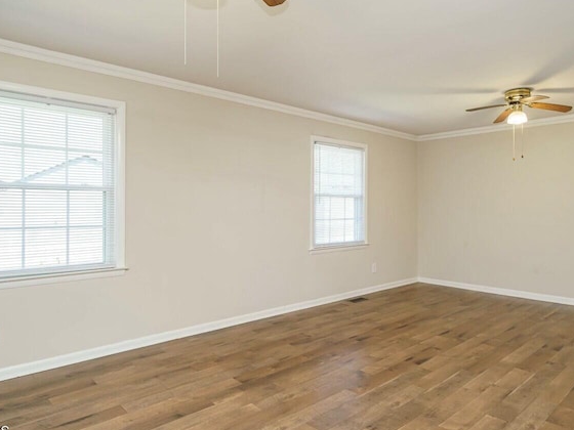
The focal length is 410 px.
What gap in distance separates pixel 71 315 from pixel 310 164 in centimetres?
306

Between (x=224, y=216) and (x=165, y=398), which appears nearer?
(x=165, y=398)

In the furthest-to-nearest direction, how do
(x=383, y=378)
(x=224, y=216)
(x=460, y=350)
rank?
(x=224, y=216) > (x=460, y=350) > (x=383, y=378)

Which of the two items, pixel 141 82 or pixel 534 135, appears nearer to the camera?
pixel 141 82

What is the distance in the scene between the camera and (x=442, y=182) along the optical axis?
6.50 metres

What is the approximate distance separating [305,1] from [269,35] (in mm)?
536

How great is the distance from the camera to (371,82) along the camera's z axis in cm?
383

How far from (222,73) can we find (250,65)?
345 millimetres

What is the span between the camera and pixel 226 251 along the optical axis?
4300mm

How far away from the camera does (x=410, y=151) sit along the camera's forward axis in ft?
21.9

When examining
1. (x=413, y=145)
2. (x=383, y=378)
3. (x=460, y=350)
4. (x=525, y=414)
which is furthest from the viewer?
(x=413, y=145)

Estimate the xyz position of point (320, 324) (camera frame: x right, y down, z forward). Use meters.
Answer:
(0.36, 1.18, 4.39)

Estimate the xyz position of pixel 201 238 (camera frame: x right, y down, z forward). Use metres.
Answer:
(-0.86, 0.23, 4.10)

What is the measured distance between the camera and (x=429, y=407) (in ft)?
8.44

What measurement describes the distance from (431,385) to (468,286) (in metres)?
3.74

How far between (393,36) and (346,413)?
251cm

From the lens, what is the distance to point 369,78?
3710 millimetres

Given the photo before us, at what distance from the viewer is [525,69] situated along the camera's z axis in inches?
132

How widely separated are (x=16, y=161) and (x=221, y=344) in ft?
7.35

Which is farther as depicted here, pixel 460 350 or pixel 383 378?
pixel 460 350

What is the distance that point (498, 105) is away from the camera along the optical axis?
4.00m

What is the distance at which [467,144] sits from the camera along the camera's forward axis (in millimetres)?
6165

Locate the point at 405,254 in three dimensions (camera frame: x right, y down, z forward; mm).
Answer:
(1939, 643, 6591)
